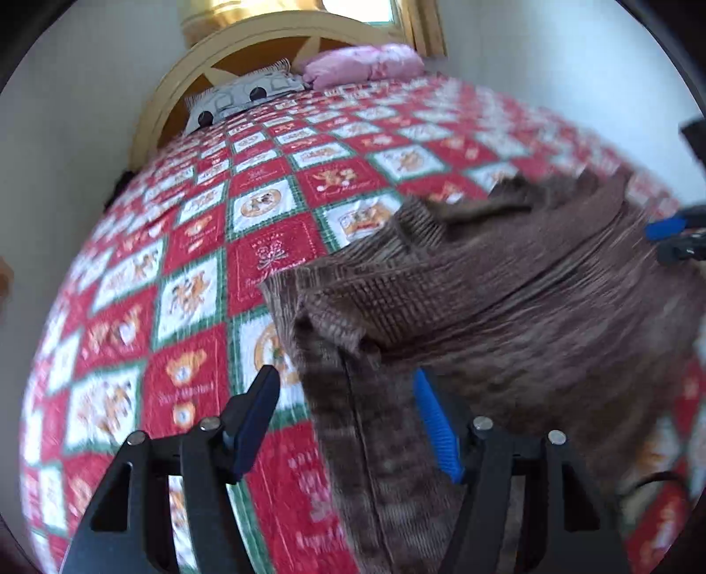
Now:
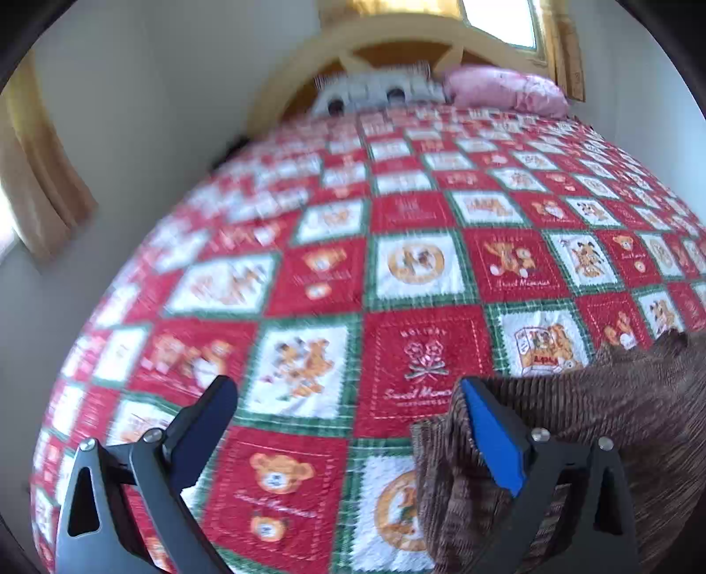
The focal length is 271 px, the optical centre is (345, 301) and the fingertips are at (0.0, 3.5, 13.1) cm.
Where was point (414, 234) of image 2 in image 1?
[259, 187]
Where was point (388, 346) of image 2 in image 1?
[244, 256]
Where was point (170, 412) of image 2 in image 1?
[107, 373]
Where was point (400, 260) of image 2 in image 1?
[249, 206]
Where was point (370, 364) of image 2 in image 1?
[233, 271]
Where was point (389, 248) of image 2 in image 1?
[241, 202]
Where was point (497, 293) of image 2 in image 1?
[322, 200]
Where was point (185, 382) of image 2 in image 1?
[114, 347]
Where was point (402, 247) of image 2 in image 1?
[250, 198]
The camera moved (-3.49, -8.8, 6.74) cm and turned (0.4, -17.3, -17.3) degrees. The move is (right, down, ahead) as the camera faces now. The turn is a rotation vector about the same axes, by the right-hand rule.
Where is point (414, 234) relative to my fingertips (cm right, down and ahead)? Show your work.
Match in image 1: (259, 187)
Lens distortion: too large to triangulate
Estimated depth ≈ 26.0 cm
Right of the camera ≈ 7.0 cm
Down from the camera ≈ -6.7 cm
From the fingertips = (right, down, depth) − fingertips = (7.0, -6.7, 26.0) − (0.0, 3.5, 13.1) = (7.0, -10.2, 12.9) cm
Would closing now pinch that exact spot? no
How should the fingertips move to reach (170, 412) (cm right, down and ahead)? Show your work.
Match in image 1: (107, 373)
Lens distortion: too large to triangulate
Estimated depth ≈ 18.5 cm
Right of the camera ≈ -15.3 cm
Down from the camera ≈ 9.7 cm
From the fingertips = (right, down, depth) − fingertips = (-15.3, 9.7, 18.5) − (0.0, 3.5, 13.1) = (-15.3, 6.2, 5.4) cm
Would closing now pinch that exact spot? no
